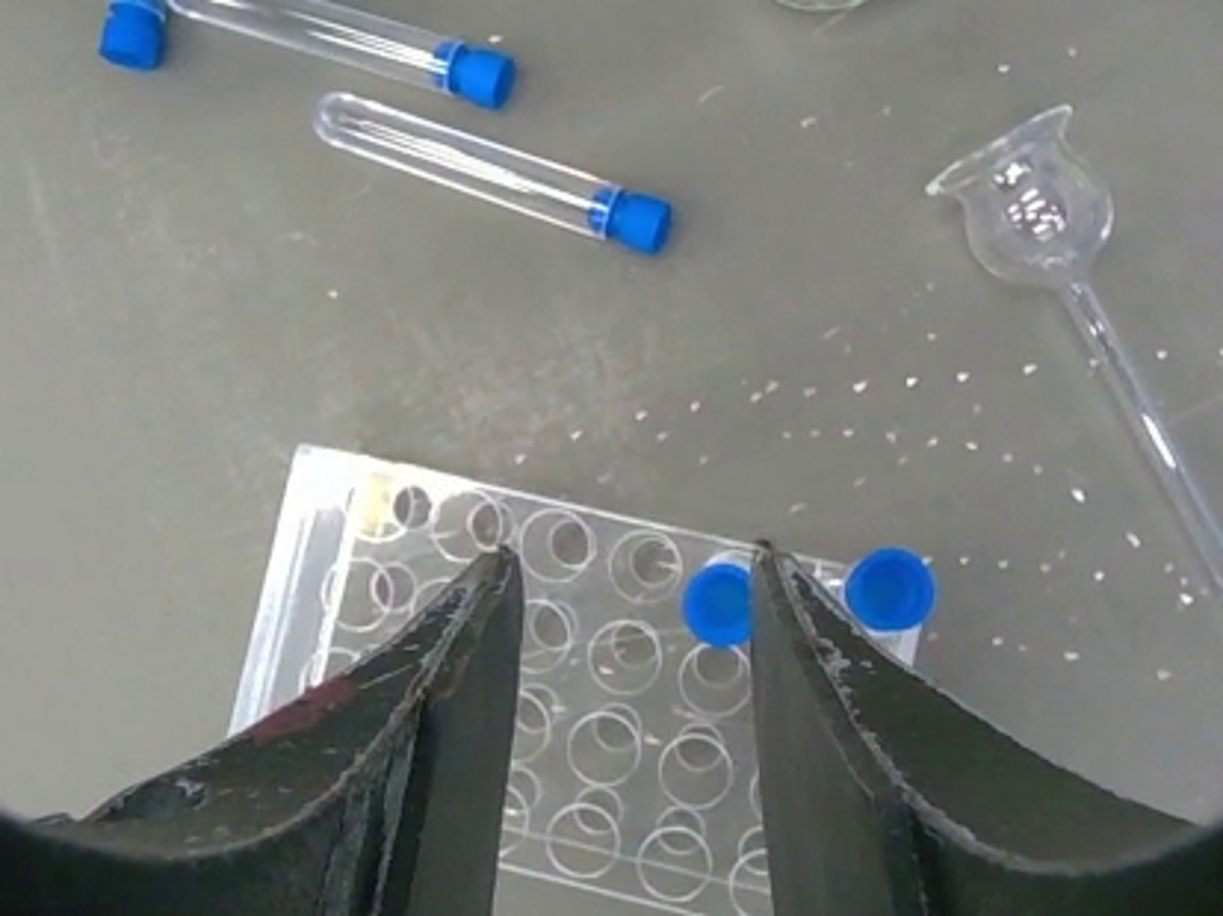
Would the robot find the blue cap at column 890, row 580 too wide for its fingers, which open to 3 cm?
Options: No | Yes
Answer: No
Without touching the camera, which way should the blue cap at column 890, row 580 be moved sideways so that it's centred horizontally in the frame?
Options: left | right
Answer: left
